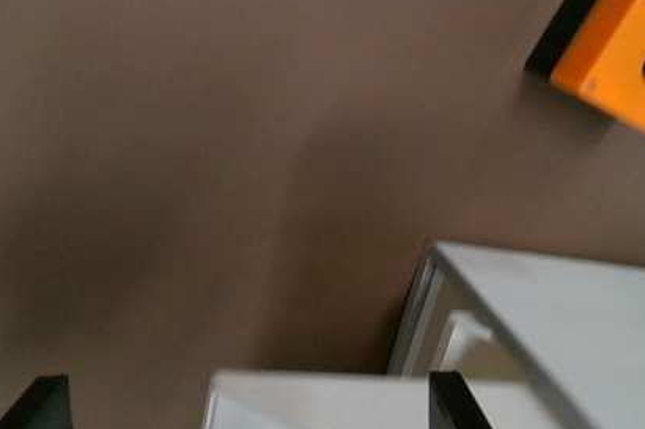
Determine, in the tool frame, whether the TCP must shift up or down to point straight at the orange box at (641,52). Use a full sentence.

In the gripper's frame, the vertical direction toward the orange box at (641,52) is up.

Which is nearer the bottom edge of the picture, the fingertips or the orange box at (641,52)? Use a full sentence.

The fingertips are closer to the bottom edge than the orange box at (641,52).

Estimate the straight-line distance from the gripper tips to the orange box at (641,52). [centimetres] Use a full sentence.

The straight-line distance between the gripper tips and the orange box is 31.6 cm.

